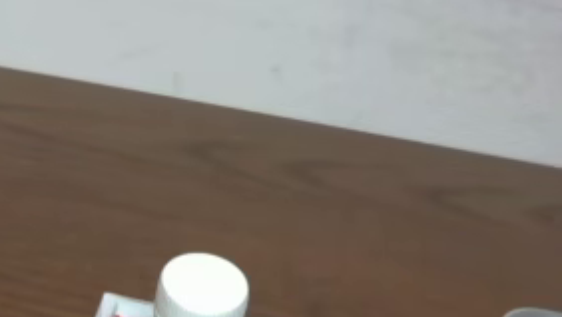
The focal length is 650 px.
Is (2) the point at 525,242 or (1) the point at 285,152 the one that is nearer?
(2) the point at 525,242

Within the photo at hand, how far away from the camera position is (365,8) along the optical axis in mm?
589

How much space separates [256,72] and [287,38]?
0.04m

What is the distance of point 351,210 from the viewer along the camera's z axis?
501 mm

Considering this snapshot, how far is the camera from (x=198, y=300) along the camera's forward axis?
0.20 m

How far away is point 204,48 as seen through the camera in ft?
1.97

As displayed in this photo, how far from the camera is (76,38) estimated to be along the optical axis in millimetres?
595

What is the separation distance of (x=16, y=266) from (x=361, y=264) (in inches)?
8.75

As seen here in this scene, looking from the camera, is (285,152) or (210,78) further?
(210,78)

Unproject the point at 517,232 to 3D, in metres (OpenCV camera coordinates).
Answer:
(0.178, 0.058, 0.529)

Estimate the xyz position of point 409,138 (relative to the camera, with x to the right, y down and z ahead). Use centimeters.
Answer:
(11.8, -1.8, 64.4)

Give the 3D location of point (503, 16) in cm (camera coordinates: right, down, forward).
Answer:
(18.4, -11.8, 59.5)

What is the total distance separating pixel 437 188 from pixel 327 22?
0.17 m

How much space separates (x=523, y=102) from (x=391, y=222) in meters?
0.21

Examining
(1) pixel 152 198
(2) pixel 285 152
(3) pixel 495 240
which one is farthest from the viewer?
(2) pixel 285 152

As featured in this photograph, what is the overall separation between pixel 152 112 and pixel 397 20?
0.747 ft

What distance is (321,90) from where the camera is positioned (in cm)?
62.1

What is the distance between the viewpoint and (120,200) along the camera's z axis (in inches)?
17.38

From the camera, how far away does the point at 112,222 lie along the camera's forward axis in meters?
0.42

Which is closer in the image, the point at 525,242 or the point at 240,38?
the point at 525,242

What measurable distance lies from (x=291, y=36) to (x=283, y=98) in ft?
0.19

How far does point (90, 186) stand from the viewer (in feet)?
1.47

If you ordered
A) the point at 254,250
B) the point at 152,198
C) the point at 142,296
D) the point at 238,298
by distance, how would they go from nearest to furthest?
1. the point at 238,298
2. the point at 142,296
3. the point at 254,250
4. the point at 152,198
